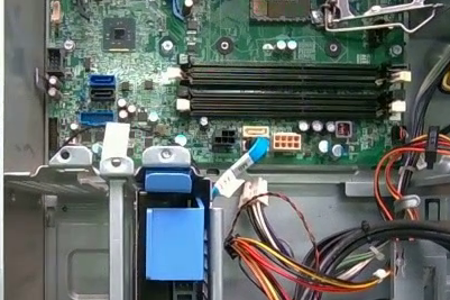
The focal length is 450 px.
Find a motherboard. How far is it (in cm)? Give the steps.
Position in the image: (196, 43)
Opposite edges: (47, 53), (403, 53)
Size in the image = 403 - 47 = 356 px
Actual size ≈ 24.1 cm
Depth = focal length × actual size / size in the image = 450 × 24.1 / 356 = 30.5 cm
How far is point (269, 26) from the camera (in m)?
0.30
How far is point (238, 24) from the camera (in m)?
0.30
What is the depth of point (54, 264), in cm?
31.3
